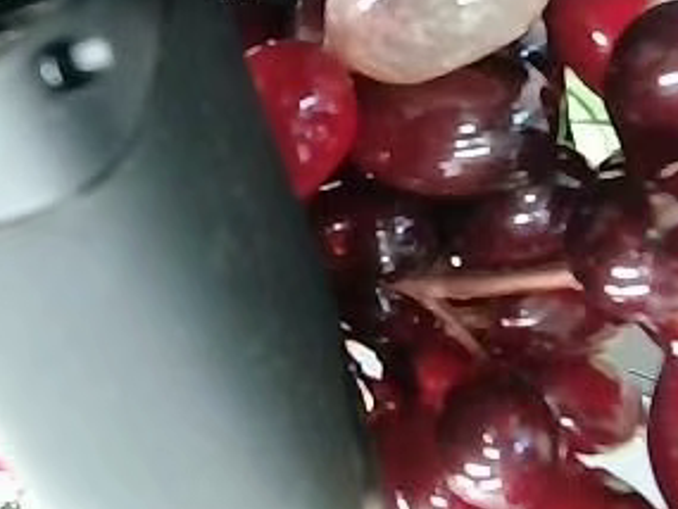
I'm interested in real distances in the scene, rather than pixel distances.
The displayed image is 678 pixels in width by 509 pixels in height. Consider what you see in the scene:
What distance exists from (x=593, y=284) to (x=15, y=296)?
3.33 inches

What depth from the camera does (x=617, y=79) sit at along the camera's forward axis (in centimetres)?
11.3

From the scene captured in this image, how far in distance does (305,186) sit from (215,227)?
0.043 metres

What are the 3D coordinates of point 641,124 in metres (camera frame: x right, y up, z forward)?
(0.047, 0.021, 0.112)

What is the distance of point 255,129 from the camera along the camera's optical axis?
6.6 centimetres

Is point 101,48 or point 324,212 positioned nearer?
point 101,48

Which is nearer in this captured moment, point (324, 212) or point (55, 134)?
point (55, 134)

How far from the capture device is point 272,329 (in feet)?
0.231

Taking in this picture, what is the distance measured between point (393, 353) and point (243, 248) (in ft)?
0.207

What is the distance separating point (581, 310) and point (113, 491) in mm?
82

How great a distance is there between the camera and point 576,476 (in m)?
0.129

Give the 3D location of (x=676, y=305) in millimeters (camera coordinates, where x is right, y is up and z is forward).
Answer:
(50, -7, 111)

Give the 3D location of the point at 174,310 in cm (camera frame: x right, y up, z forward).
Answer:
(-1.4, -0.5, 6.3)

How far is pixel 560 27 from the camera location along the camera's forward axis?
0.387ft

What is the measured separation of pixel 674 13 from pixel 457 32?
0.041m

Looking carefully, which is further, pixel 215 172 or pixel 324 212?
pixel 324 212

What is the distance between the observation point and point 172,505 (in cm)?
7.4

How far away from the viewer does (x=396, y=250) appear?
11.8 centimetres

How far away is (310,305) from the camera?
0.076 m

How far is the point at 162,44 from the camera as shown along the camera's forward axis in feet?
0.181
